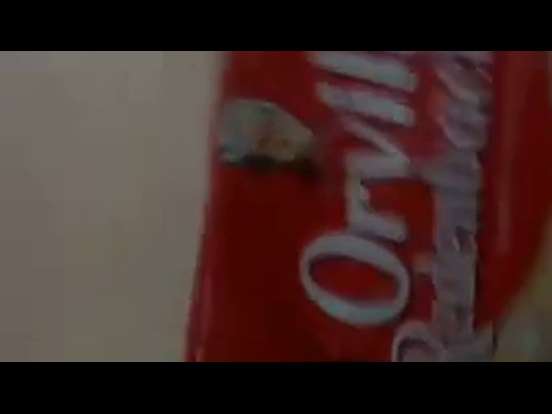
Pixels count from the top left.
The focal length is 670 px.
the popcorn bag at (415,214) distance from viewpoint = 3.7 inches
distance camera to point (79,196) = 4.4 inches
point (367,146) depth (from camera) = 3.7 inches
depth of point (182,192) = 4.2 inches
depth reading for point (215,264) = 4.0 inches
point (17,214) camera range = 4.6 inches
